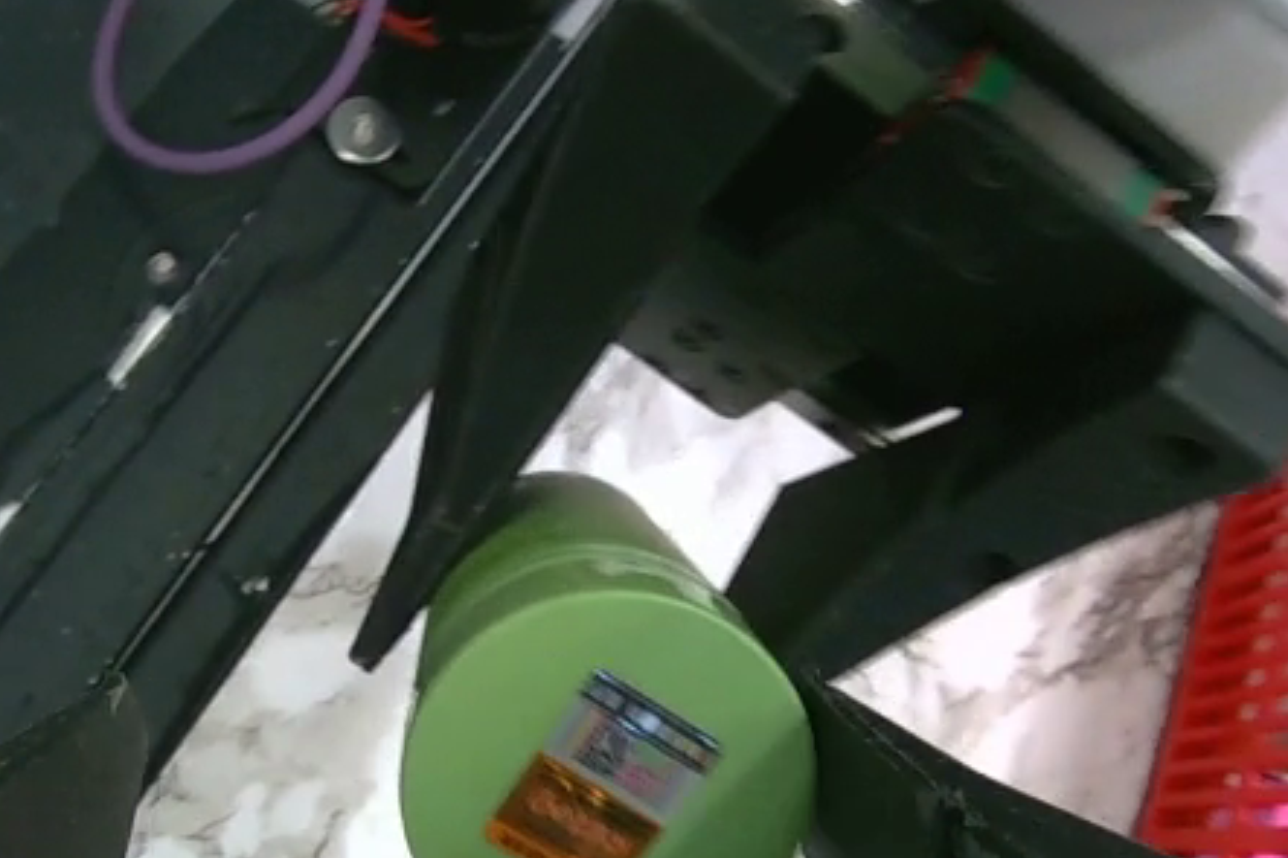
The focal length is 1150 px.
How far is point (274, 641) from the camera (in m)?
0.42
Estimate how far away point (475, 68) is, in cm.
48.6
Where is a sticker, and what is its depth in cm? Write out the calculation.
Pixel: (591, 804)
Opposite edges: (546, 750), (659, 831)
Apparent size = √((659 - 546)² + (831 - 750)²) = 139 px
Physical size ≈ 1.7 cm
Depth = focal length × physical size / apparent size = 1150 × 1.7 / 139 = 14.1 cm
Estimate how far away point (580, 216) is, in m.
0.15
